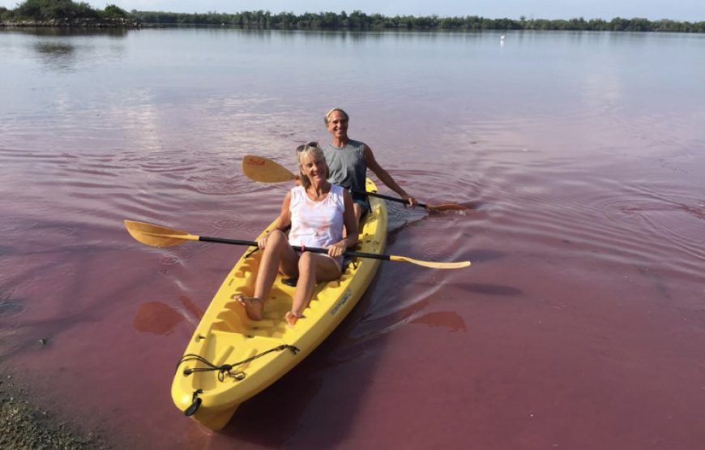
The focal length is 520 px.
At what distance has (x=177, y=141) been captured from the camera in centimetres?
1055

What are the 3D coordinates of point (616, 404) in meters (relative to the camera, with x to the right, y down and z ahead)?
(1.91, 1.29, 3.77)

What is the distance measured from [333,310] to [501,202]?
4.30 metres

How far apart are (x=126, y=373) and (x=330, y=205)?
208cm

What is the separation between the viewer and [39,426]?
10.9 feet

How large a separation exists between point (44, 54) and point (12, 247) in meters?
27.8

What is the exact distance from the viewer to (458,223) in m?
6.98

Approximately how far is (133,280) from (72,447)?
7.52ft

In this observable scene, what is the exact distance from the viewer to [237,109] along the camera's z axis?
47.6 ft

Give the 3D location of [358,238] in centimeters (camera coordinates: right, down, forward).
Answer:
(6, 14, 536)

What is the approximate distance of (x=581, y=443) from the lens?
342cm

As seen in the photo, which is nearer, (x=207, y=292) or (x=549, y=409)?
(x=549, y=409)

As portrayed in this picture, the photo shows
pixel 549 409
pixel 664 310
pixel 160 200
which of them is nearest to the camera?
pixel 549 409

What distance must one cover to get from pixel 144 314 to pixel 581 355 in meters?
3.81

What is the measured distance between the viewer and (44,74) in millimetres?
20281

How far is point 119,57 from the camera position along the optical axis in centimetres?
2861

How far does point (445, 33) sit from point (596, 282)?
75.7 m

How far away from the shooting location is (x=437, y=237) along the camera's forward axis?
657 centimetres

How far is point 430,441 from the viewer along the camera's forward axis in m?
3.41

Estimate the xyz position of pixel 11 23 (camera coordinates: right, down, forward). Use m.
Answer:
(-39.32, -23.19, 60.12)

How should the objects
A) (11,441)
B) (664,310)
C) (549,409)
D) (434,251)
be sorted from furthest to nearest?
(434,251), (664,310), (549,409), (11,441)

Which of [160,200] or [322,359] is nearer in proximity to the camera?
[322,359]

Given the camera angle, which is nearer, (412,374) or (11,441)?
(11,441)
